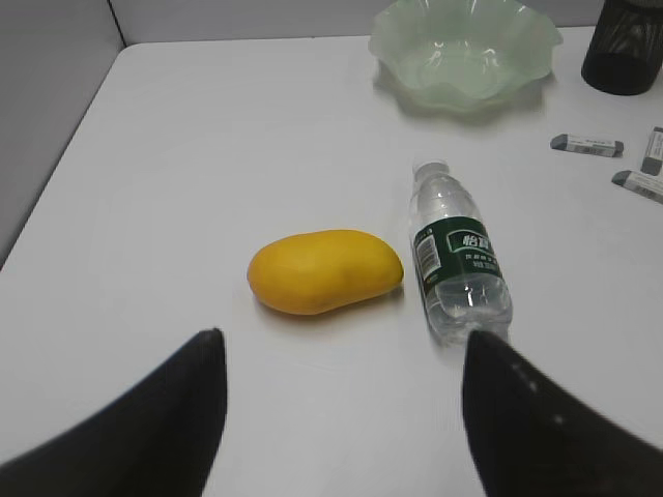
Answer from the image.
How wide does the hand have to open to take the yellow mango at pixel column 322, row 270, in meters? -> about 0.062m
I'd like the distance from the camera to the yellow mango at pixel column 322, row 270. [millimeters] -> about 370mm
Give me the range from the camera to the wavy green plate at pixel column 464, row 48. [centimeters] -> about 64.6cm
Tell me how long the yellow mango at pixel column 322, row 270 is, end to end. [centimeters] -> about 11.4cm
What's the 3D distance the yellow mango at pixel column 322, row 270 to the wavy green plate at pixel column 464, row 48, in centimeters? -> about 41.6cm
